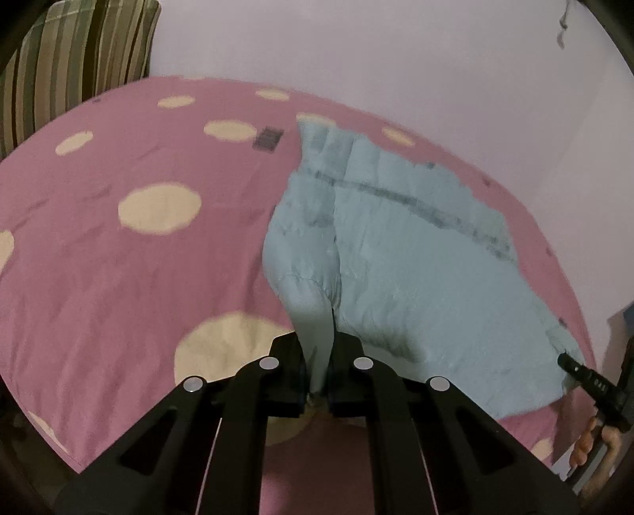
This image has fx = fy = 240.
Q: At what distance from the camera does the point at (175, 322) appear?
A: The depth of the point at (175, 322) is 16.0 centimetres.
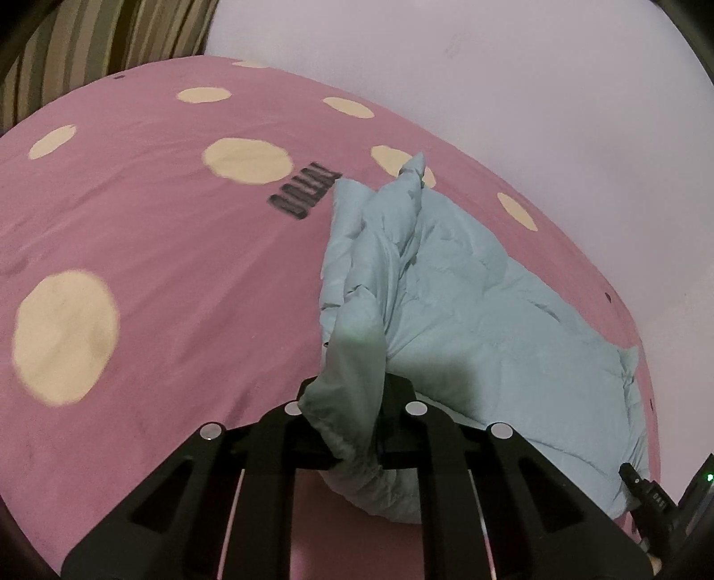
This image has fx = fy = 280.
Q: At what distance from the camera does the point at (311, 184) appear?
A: The depth of the point at (311, 184) is 28.6 centimetres.
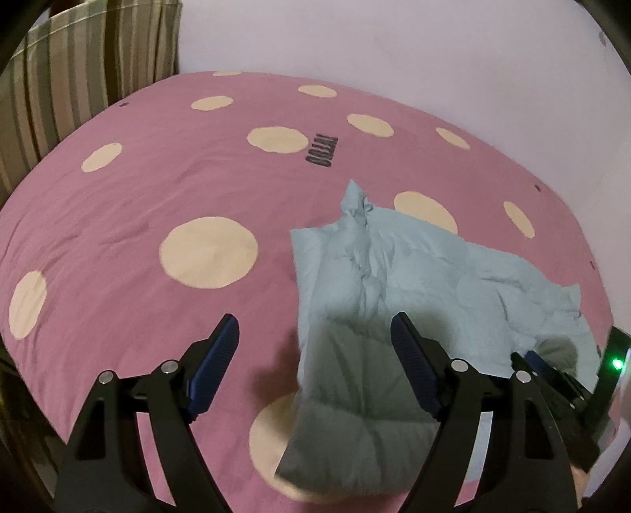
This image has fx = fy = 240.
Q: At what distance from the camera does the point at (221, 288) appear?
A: The depth of the point at (221, 288) is 21.8 centimetres.
